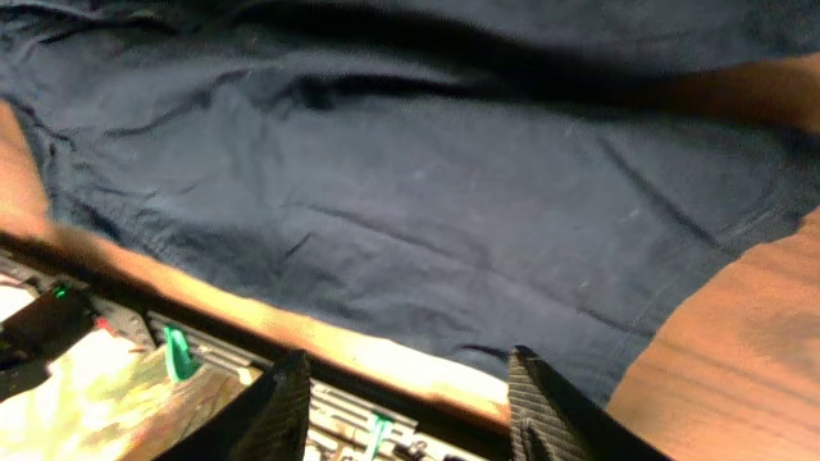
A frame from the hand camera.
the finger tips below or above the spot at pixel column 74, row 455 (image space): Above.
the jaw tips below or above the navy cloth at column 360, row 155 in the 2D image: Below.
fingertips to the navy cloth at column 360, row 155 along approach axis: 0.164 m.
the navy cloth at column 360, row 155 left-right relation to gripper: Left.
